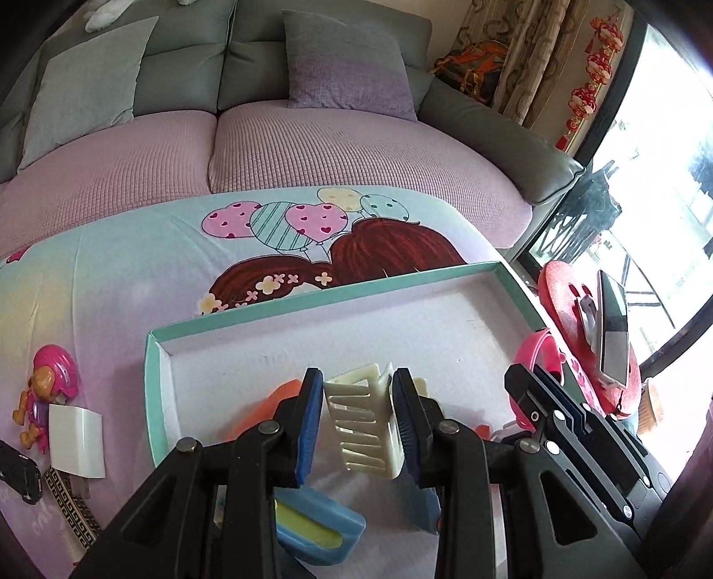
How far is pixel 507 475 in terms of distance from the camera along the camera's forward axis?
0.061 meters

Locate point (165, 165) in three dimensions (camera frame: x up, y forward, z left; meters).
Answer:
(0.215, 0.302, 0.289)

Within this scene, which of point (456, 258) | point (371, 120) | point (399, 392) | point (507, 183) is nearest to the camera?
point (399, 392)

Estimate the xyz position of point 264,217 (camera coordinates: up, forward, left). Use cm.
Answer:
(8.8, 24.7, 8.9)

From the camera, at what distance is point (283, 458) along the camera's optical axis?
2.69 inches

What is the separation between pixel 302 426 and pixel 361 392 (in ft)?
0.108

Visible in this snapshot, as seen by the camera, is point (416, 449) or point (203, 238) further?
point (203, 238)

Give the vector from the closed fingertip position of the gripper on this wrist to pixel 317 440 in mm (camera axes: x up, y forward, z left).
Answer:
(-42, 13, 21)

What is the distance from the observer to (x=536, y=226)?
29.69 inches

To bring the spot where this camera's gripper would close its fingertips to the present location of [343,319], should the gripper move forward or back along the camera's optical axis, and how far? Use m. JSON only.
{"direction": "forward", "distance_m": 0.063}

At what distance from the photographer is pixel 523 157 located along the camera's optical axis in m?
0.614

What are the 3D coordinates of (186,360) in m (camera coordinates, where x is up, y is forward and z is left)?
(-0.034, 0.149, 0.108)

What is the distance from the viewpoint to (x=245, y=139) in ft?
1.266

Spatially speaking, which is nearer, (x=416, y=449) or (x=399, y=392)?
(x=416, y=449)

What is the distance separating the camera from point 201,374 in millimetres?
147

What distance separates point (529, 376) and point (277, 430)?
12.9 cm

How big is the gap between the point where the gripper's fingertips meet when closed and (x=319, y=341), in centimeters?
5.7

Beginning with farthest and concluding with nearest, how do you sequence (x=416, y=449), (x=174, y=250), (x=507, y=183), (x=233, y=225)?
1. (x=507, y=183)
2. (x=233, y=225)
3. (x=174, y=250)
4. (x=416, y=449)

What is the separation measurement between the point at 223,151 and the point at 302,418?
48.0 cm

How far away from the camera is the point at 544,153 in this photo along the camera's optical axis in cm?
58.3

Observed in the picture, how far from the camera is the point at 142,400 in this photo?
126 mm

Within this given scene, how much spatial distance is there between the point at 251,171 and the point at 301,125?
0.191 m

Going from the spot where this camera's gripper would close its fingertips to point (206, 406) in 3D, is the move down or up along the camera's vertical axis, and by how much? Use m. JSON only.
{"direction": "down", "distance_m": 0.024}

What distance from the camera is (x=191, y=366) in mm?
149

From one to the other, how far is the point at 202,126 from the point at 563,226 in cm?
178.7

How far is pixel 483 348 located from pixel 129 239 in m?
0.338
